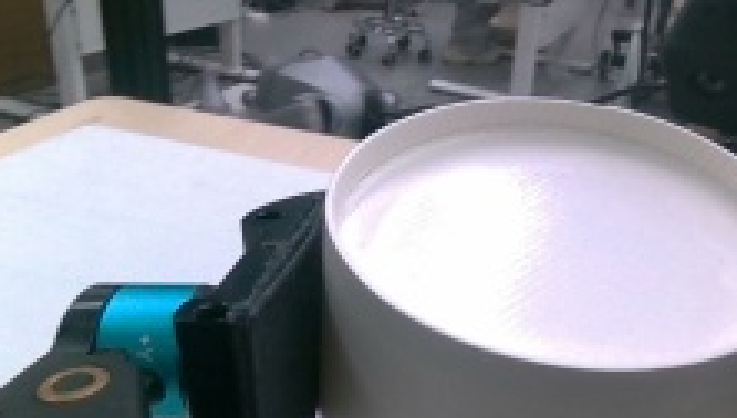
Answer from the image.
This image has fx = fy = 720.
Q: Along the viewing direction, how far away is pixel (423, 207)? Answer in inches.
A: Approximately 3.7 in.
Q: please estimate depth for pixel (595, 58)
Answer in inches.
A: Approximately 130.7 in.
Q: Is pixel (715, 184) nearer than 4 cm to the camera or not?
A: No.
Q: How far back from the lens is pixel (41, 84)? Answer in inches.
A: Approximately 100.9 in.
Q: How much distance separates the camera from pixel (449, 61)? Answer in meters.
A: Approximately 3.273 m.
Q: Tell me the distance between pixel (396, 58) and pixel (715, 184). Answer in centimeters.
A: Approximately 326.2 cm.
